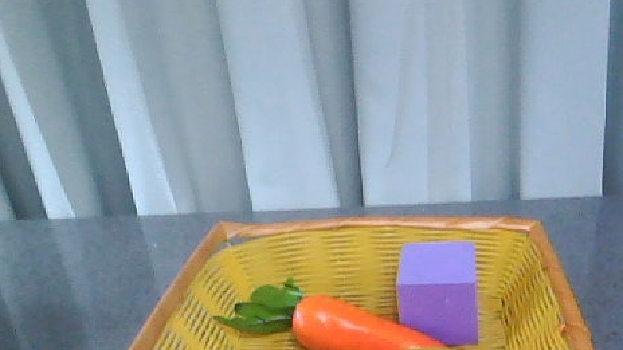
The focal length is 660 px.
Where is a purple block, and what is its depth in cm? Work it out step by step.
Position in the image: (435, 284)
Edges: (397, 295), (475, 292)
Apparent span = sqrt((475 - 397)^2 + (295 - 292)^2) = 78 px
Real span: about 5.7 cm
Depth = focal length * real span / apparent span = 660 * 5.7 / 78 = 48.2 cm
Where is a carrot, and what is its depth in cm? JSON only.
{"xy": [334, 327], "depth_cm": 49.0}
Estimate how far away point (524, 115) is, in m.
0.71
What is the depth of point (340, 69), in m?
0.70
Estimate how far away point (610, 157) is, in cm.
75.6
